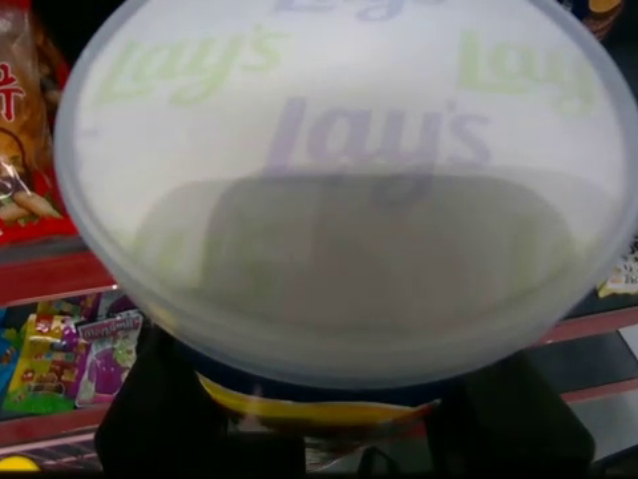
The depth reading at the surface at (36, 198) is 336 mm.
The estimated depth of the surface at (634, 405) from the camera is 1164 mm.
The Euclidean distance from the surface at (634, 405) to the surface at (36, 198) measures 1399 mm.
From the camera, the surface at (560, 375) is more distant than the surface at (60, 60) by 697 mm.
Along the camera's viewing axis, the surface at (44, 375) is 665 mm out.
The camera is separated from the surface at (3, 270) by 335 mm.
